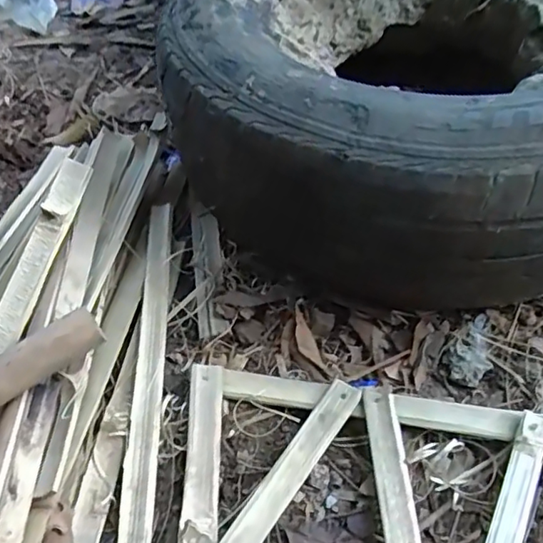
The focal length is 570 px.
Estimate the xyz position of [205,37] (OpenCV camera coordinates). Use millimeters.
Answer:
(-60, -210, 571)

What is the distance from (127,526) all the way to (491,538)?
0.990 feet

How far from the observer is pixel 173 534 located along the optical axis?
0.47 meters

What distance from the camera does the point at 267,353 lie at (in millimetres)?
574

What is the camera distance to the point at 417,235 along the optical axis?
464 millimetres

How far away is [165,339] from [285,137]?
0.23 m

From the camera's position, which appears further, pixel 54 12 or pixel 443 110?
pixel 54 12

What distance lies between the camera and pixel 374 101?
49.2 centimetres

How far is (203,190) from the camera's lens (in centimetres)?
62.0

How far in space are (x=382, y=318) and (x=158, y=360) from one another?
229 millimetres

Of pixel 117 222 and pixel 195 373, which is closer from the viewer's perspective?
pixel 195 373

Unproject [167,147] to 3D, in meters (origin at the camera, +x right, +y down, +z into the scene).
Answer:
(-0.139, -0.159, 0.804)

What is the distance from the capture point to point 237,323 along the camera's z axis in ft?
1.95

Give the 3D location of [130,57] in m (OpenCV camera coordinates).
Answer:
(-0.223, -0.328, 0.975)

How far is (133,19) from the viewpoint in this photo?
108.3 centimetres

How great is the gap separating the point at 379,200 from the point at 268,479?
24.4cm

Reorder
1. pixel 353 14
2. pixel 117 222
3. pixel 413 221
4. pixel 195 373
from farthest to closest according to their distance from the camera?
pixel 353 14
pixel 117 222
pixel 195 373
pixel 413 221

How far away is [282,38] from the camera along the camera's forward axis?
2.132 feet

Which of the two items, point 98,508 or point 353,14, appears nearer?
point 98,508

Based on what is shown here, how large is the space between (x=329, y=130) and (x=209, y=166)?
0.14 m

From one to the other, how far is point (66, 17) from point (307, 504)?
0.97m

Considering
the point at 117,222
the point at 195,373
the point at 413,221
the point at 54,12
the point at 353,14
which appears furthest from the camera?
the point at 54,12

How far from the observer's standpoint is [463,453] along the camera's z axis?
1.600 ft
